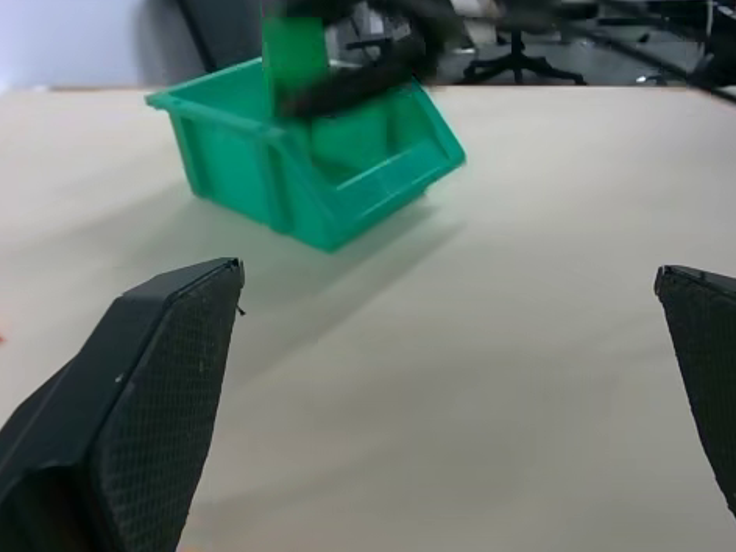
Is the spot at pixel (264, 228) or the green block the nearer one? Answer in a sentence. Pretty sure it's the green block.
